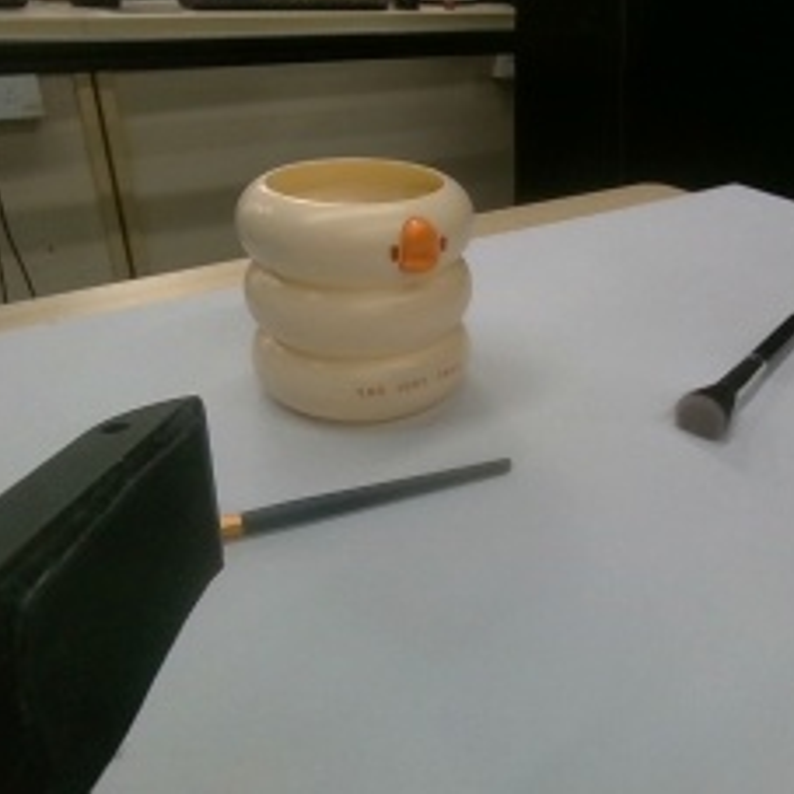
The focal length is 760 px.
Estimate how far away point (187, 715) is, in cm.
20.8
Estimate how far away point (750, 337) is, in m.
0.44
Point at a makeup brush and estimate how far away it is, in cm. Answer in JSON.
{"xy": [704, 407], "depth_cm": 34.1}
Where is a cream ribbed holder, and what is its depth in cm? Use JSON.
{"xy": [355, 225], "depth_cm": 29.4}
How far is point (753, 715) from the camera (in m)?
0.22
